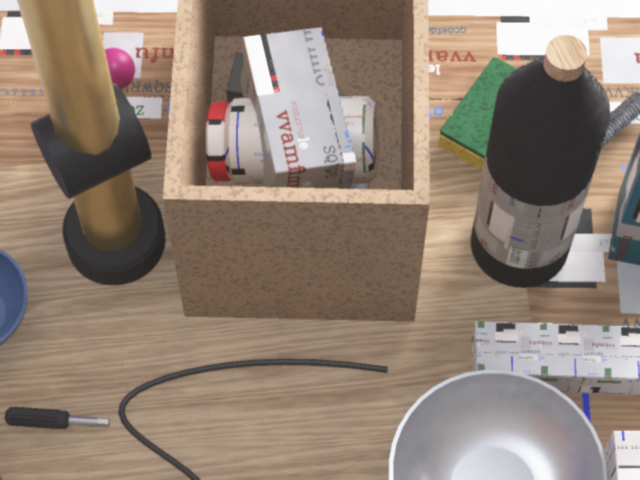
Is the screwdriver at [50, 418] out past 7 ft from the camera? (yes/no)
Answer:
no
Tell me how far into the scene the box at [297, 110] sits, measured from the camera.
Answer:
4.3 ft
How far from the camera would you say the spot at pixel [251, 58] is?
Answer:
4.4 ft
Based on this photo, what's the distance between the bottle at [539, 165] and the spot at pixel [254, 229]?
Answer:
0.7 ft
What depth would a depth sensor at the camera report for the bottle at [539, 165]?
Answer:
4.1 ft
how far is the spot at pixel [430, 9] from the screwdriver at [50, 418] in real life
Answer:
4.2 ft
